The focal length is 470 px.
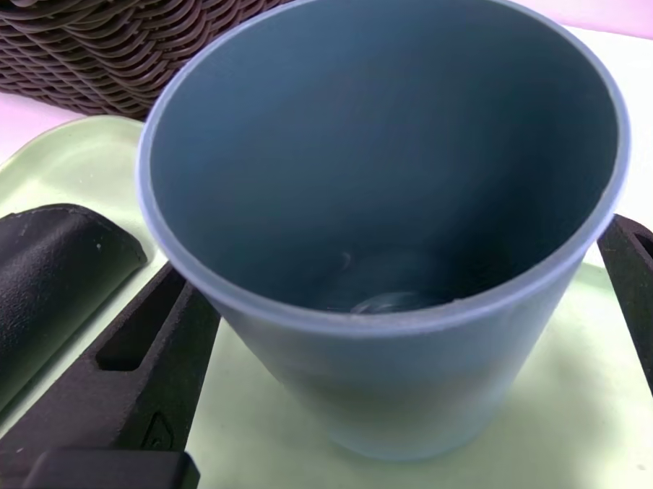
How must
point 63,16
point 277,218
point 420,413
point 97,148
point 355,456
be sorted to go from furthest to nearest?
point 97,148
point 63,16
point 355,456
point 277,218
point 420,413

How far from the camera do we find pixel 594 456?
0.131m

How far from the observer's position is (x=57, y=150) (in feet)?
0.785

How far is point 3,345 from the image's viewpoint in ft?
0.502

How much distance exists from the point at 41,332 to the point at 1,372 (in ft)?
0.049

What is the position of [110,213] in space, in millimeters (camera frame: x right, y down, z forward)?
(-94, -13, 216)

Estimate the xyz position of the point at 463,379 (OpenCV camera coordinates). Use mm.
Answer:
(21, 20, 69)

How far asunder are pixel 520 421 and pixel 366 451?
5.1 centimetres

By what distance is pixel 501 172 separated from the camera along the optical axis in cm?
9.9

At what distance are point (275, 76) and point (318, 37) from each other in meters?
0.011

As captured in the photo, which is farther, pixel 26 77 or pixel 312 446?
pixel 26 77

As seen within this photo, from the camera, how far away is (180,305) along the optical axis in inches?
3.51

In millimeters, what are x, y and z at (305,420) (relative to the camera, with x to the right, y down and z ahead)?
(-6, 57, 152)

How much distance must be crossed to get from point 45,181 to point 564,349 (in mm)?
236

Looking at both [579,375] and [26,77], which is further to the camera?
[26,77]

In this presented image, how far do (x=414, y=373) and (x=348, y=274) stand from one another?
0.285ft

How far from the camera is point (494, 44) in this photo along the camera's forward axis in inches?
3.30

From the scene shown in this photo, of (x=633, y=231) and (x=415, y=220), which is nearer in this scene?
(x=633, y=231)

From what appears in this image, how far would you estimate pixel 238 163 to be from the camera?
95 millimetres

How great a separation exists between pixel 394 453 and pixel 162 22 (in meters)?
0.171

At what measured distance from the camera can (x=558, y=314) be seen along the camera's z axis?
158mm

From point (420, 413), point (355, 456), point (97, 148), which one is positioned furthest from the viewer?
point (97, 148)

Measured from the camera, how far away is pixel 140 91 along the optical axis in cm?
21.2
